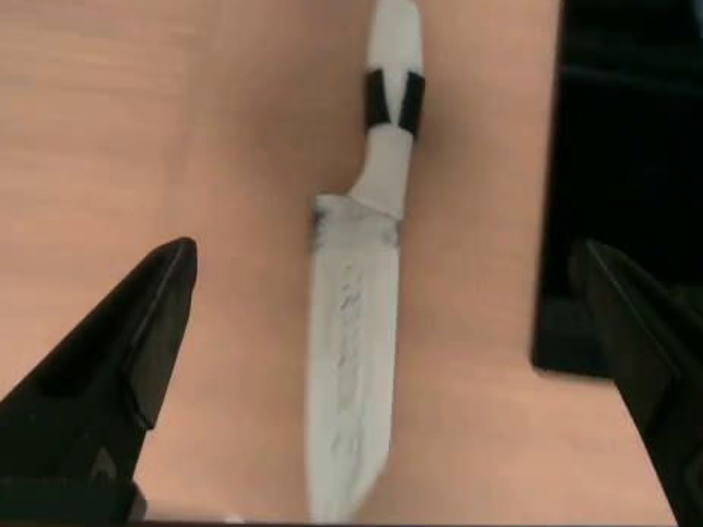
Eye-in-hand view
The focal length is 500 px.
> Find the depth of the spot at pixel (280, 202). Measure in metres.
About 0.279 m
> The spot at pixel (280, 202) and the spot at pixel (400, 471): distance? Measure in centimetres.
About 15.7 cm
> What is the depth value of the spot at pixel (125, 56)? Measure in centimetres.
About 29.3 cm
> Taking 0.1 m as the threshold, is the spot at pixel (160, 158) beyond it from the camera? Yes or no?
Yes
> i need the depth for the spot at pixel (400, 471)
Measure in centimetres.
About 25.6 cm
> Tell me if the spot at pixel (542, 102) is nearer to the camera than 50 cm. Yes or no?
Yes
